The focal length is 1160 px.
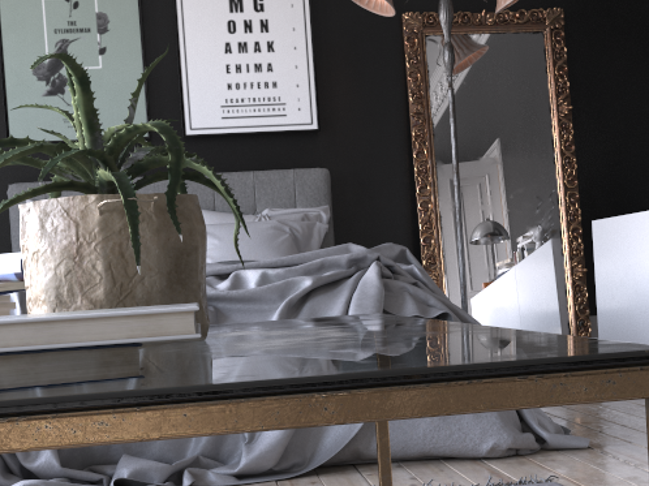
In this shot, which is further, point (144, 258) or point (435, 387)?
point (144, 258)

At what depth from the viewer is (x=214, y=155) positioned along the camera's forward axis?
6780 mm

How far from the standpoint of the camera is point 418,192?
676 centimetres

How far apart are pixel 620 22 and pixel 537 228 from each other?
1393 millimetres

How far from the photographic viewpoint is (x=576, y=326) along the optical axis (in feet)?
22.1

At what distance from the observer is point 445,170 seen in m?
6.82

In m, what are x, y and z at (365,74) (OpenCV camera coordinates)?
(0.25, -0.99, 6.90)

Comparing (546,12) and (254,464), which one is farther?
(546,12)

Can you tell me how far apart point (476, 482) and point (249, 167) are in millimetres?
3675

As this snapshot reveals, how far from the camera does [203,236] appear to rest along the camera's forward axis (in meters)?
1.53

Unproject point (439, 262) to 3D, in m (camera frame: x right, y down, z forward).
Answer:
(0.67, 0.11, 6.72)

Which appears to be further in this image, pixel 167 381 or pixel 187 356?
pixel 187 356

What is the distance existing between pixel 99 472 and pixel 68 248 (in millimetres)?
2490

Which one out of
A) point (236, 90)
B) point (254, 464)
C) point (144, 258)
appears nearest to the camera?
point (144, 258)

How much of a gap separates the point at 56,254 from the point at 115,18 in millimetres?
5469

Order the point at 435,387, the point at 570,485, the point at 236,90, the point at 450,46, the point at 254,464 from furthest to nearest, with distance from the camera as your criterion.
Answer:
the point at 236,90 → the point at 450,46 → the point at 254,464 → the point at 570,485 → the point at 435,387

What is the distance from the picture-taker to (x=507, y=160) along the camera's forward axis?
687 centimetres

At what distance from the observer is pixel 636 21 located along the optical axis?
23.3 feet

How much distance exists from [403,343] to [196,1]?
5.86 metres

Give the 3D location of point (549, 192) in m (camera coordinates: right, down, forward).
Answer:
(1.34, -0.30, 6.87)

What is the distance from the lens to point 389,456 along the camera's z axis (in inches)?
88.2

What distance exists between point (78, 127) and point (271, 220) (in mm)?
4702

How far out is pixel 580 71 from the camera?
7044 mm
